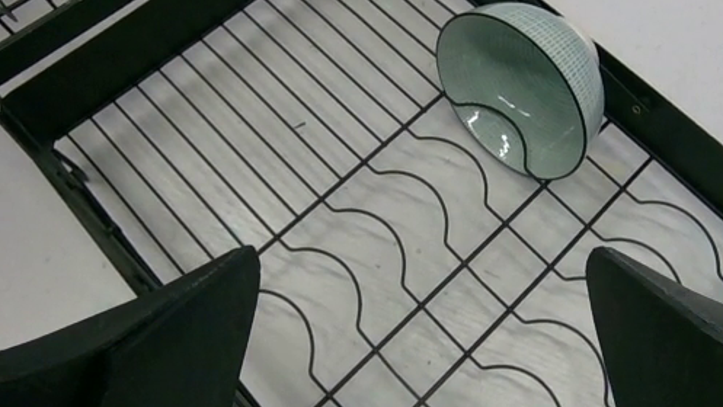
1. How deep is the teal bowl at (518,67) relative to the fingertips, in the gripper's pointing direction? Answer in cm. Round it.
around 19 cm
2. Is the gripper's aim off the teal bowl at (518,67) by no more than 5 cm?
nope
